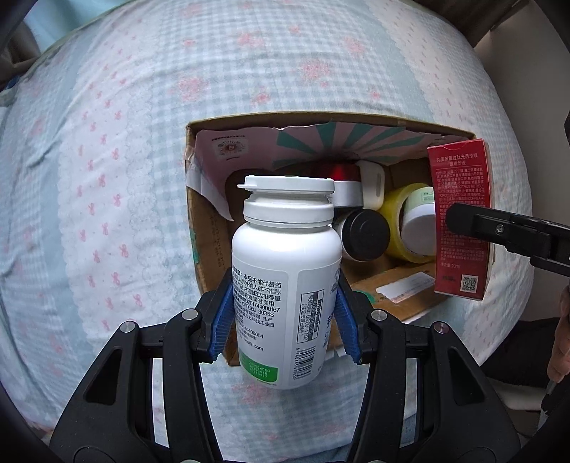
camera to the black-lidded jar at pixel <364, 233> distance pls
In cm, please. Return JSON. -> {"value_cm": 19.6}
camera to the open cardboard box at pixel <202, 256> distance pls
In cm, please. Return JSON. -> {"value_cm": 12.8}
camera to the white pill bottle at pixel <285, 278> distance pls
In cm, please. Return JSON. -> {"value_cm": 7.3}
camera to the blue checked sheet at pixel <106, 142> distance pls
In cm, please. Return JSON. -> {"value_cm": 20.0}
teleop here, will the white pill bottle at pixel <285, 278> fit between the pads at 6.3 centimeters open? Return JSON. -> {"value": true}
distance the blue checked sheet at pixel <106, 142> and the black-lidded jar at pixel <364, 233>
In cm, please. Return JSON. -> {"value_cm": 32.4}
